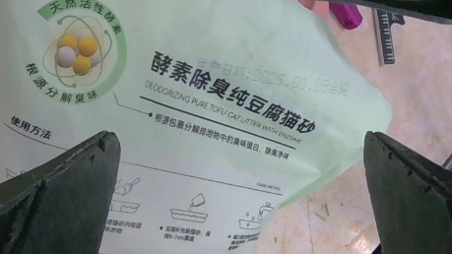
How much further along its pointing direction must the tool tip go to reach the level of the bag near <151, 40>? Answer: 8.0 cm
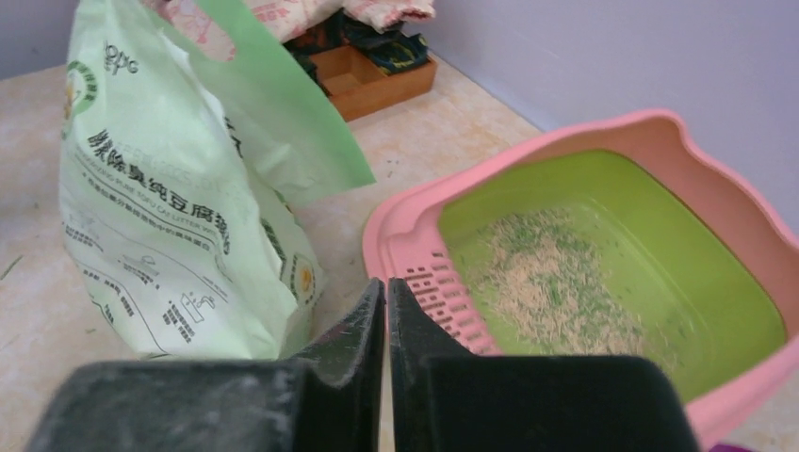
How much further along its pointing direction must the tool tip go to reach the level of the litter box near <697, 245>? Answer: 18.4 cm
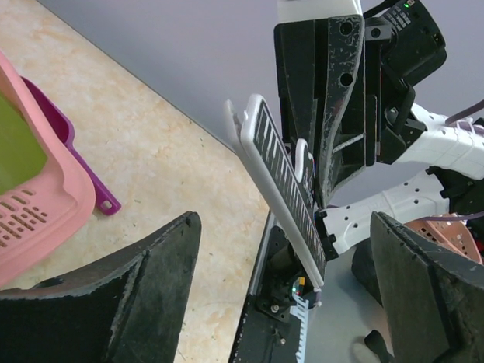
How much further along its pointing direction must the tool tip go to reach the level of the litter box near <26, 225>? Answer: 8.8 cm
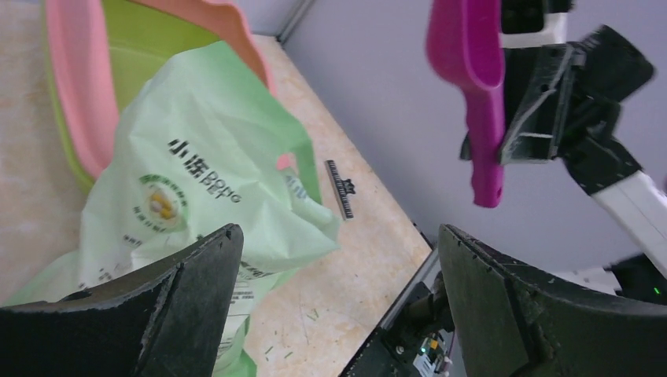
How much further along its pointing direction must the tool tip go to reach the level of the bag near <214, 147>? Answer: 11.3 cm
